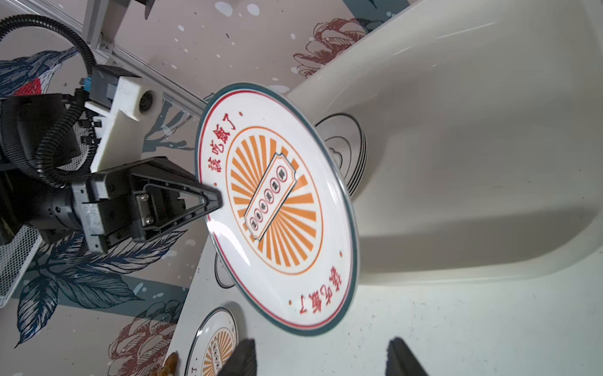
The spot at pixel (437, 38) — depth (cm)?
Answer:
That's 37.8 centimetres.
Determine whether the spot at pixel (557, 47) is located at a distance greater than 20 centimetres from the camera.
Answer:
yes
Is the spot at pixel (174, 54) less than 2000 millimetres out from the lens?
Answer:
yes
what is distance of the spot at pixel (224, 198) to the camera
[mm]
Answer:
Around 269 millimetres.
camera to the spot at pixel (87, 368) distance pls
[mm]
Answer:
Close to 690 millimetres.
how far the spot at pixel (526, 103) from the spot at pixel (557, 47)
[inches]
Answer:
Approximately 2.3 inches.
